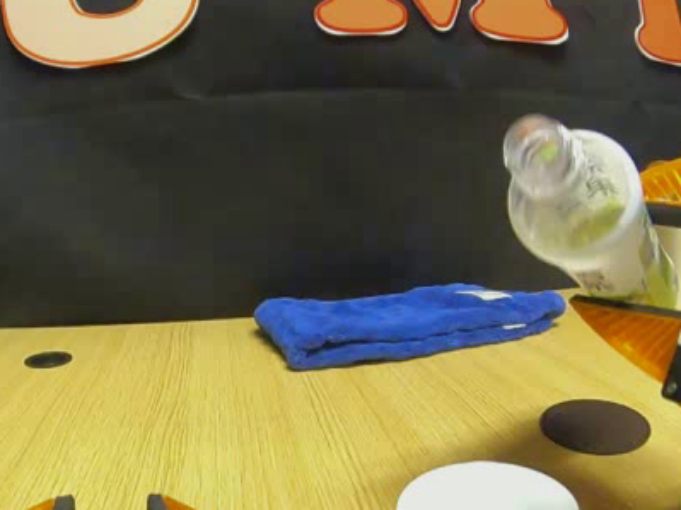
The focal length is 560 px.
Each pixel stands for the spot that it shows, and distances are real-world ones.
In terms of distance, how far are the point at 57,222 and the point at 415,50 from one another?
1.818 ft

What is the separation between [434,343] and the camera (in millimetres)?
605

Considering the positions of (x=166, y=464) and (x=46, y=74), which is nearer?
(x=166, y=464)

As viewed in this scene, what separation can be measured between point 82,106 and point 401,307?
1.636ft

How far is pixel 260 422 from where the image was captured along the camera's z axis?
0.443m

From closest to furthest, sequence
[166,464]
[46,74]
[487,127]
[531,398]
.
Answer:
[166,464], [531,398], [46,74], [487,127]

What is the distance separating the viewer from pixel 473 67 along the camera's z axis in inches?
27.89

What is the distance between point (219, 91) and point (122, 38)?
0.504 ft

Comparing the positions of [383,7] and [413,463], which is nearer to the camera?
[413,463]

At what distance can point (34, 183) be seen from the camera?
630 mm

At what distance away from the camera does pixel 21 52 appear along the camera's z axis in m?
0.594

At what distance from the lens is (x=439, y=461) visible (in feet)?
1.241

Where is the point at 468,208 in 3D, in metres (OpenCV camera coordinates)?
(0.184, -0.071, 0.755)

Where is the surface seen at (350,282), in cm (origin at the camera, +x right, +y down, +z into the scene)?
(1.5, 4.1, 75.0)

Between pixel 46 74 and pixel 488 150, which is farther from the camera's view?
pixel 488 150

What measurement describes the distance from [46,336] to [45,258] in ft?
0.408

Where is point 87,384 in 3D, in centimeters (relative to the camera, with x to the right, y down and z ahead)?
(-24.9, 15.3, 49.6)

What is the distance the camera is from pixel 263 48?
659 mm

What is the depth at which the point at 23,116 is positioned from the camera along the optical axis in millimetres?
609

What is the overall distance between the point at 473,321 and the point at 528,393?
0.145m

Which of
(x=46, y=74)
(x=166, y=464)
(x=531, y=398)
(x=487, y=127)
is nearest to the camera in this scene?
(x=166, y=464)

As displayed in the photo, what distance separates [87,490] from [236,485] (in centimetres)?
10.2

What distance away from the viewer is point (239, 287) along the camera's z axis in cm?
72.2
